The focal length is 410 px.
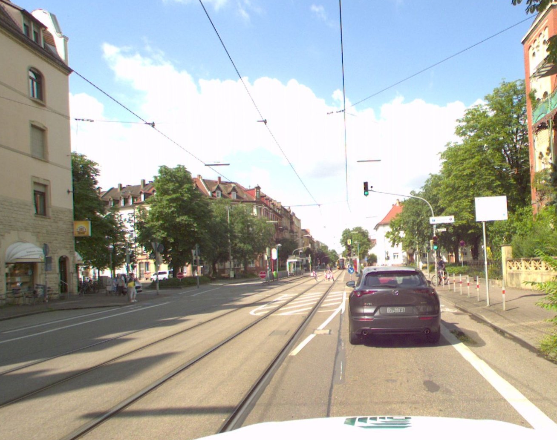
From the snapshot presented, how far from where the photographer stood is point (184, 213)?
49039 millimetres

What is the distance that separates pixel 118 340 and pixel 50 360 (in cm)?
198

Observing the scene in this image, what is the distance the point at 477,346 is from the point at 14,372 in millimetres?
7973

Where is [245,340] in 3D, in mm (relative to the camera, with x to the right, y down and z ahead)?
(-596, 2517, 8901)

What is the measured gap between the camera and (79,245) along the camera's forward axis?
122ft

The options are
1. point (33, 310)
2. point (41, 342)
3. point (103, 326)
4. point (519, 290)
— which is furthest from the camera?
point (33, 310)

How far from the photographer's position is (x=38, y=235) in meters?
28.6

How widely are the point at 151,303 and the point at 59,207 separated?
9718 millimetres

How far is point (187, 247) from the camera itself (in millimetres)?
48590

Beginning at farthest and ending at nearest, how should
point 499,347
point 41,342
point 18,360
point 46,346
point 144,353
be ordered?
point 41,342, point 46,346, point 18,360, point 144,353, point 499,347

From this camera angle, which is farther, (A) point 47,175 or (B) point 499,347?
(A) point 47,175

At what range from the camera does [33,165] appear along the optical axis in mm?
28950

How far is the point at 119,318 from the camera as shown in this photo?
17.2m

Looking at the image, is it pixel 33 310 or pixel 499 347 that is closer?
pixel 499 347

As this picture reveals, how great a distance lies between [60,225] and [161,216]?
1715 cm

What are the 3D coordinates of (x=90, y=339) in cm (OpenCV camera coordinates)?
(-437, 295, 1118)

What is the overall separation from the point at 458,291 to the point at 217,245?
3997 cm

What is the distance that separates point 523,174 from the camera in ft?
103

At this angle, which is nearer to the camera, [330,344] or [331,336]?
[330,344]

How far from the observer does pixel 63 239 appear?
101 feet

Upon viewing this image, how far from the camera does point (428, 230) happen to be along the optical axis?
141 ft

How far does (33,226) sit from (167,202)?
20.4 m

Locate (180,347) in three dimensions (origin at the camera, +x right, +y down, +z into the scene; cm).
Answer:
(-184, 256, 877)
